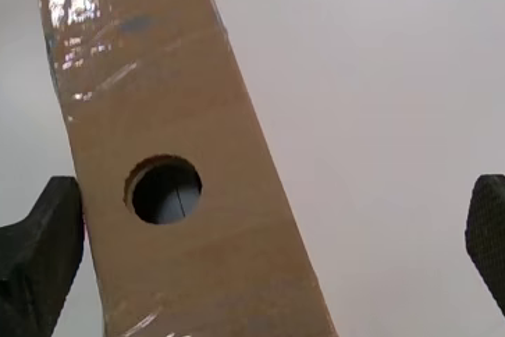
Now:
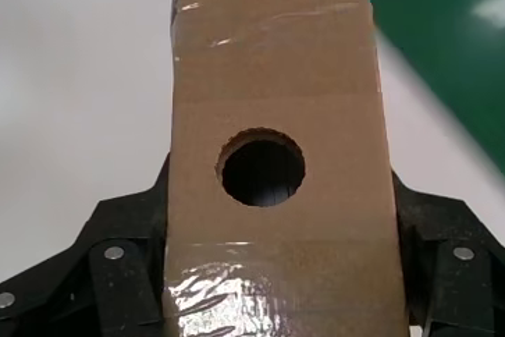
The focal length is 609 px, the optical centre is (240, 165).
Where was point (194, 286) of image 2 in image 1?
moved
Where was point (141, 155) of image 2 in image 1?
out of view
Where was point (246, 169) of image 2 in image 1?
moved
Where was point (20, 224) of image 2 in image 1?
hidden
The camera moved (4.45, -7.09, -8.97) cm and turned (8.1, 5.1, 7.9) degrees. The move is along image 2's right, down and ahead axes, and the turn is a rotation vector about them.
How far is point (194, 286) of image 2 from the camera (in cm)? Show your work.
Match in image 1: it moved, so can't triangulate
Depth ≈ 12.3 cm
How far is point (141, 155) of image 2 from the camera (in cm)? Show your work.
Match in image 1: out of view, so can't triangulate
Depth ≈ 59.5 cm
